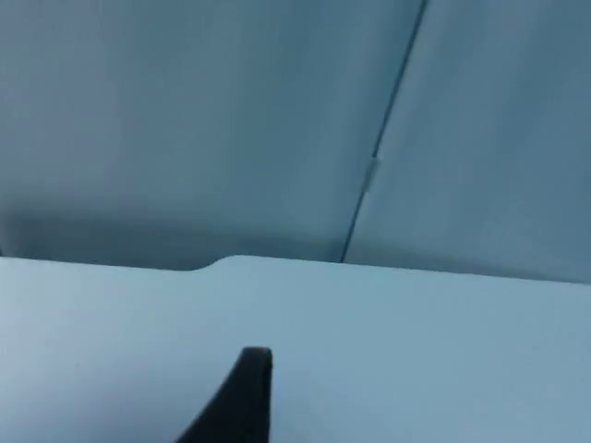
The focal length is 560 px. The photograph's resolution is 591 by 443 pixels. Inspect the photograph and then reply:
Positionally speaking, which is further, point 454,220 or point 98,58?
point 454,220

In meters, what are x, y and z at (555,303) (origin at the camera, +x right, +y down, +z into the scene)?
(0.288, 0.073, 0.628)

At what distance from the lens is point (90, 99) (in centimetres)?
53.5

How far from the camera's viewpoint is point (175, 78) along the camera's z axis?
1.696 ft

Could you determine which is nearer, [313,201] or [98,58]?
[98,58]

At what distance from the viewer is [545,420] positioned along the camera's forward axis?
0.525 metres

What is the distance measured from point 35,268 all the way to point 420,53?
43.1 centimetres

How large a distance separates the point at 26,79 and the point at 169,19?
15.3cm

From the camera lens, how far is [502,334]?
58.9 cm

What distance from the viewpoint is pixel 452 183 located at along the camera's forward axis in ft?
1.977

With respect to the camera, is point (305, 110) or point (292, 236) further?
point (292, 236)

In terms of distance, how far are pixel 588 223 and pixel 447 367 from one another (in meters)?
0.247

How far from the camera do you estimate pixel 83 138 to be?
57.0 centimetres

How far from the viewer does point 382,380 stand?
0.535 metres

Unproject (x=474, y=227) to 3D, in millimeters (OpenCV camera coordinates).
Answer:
(207, -12, 650)

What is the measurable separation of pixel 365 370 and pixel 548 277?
1.016 feet

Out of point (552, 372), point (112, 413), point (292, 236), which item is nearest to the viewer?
point (112, 413)

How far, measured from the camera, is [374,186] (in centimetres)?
60.8

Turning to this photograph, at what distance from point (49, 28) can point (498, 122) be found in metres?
0.414

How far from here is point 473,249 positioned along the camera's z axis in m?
0.678

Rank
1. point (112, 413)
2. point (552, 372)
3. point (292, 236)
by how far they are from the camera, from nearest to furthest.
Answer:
point (112, 413) → point (552, 372) → point (292, 236)

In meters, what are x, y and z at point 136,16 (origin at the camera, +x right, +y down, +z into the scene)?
(-0.132, -0.185, 0.474)

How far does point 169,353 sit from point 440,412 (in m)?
0.257
